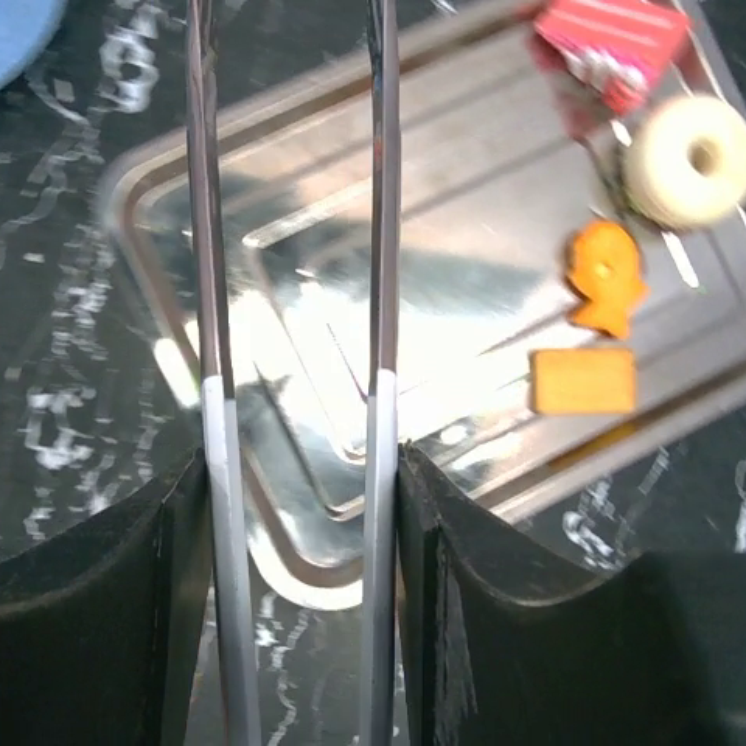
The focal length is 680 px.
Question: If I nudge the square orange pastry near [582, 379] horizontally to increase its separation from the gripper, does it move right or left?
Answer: right

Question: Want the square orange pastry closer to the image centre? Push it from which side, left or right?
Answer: right

